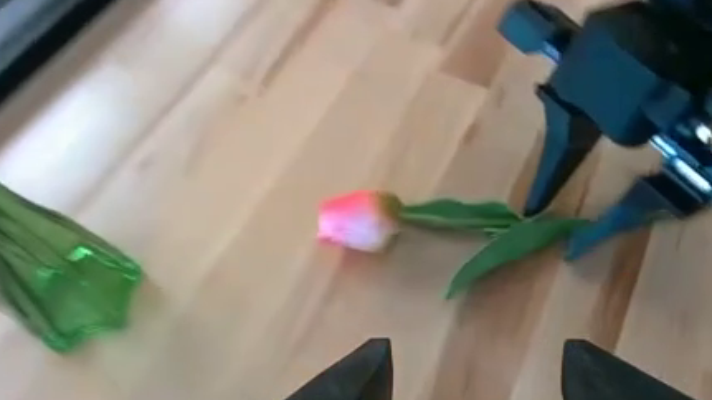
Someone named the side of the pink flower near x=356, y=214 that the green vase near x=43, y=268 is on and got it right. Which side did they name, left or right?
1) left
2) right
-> 1
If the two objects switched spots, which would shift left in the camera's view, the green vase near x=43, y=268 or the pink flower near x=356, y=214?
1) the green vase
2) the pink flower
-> 2
